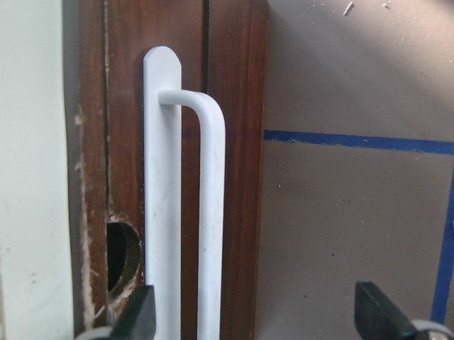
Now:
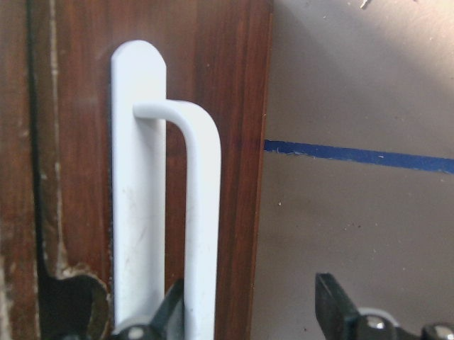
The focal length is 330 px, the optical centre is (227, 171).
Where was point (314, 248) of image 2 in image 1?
[311, 224]
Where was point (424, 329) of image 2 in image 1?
on the gripper
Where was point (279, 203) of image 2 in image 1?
[279, 185]
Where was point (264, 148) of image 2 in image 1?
[265, 137]
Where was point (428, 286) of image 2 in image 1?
[408, 249]
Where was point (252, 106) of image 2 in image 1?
[254, 100]
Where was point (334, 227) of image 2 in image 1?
[327, 204]
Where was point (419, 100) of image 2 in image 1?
[395, 91]
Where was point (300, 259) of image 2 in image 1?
[298, 234]
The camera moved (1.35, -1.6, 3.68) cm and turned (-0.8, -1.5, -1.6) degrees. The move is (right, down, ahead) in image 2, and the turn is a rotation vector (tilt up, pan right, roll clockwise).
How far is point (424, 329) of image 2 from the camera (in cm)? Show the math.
In image 1: it moves with the camera, so can't triangulate
Depth ~ 10.4 cm
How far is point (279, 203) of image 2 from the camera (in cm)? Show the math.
In image 1: (279, 185)
Lens distortion: small
With the camera's turn undone = (279, 185) rotated by (0.8, 1.5, 1.6) degrees = (288, 182)
Parallax in y = 182 - 203 = -21 px
Pixels from centre = 182 - 171 = 11 px
Depth = (focal length * move down - pixels from centre * move ahead) / parallax = (330 * (-1.6) - 11 * 3.68) / (-21) = (-528 - 40.48) / (-21) = -568.48 / (-21) = 27.1 cm
